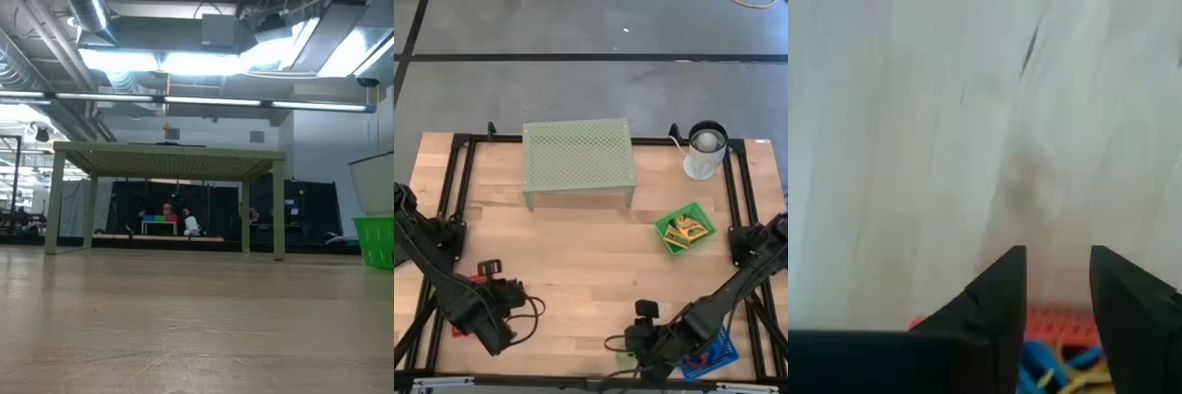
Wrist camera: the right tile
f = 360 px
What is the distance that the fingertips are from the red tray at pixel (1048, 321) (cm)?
Around 12.9 cm to the red tray at pixel (1048, 321).
